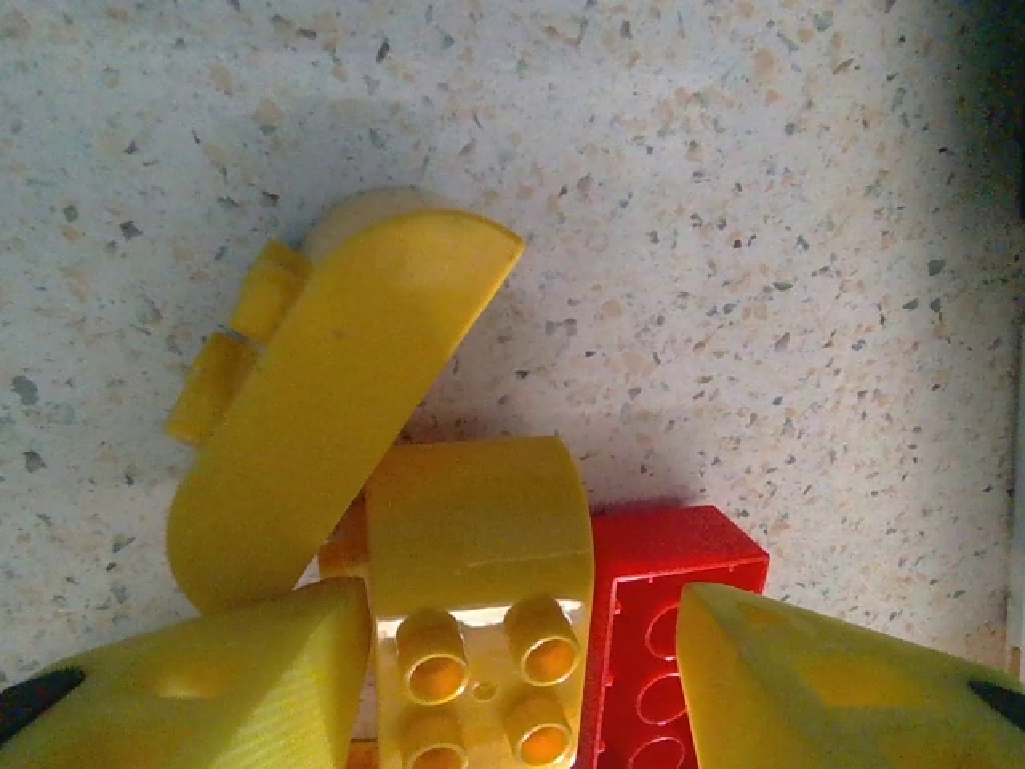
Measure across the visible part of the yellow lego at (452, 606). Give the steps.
Physical size ≈ 3.1 cm
Edges: (371, 610), (589, 600)
Apparent size = √((589 − 371)² + (610 − 600)²) = 218 px
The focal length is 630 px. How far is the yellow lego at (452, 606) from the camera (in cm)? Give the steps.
Distance = focal length × physical size / apparent size = 630 × 3.1 / 218 = 9.0 cm
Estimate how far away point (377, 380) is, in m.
0.075
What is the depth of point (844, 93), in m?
0.113
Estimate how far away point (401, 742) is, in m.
0.089
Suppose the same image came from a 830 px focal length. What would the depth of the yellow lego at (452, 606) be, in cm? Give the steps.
Distance = focal length × physical size / apparent size = 830 × 3.1 / 218 = 11.8 cm
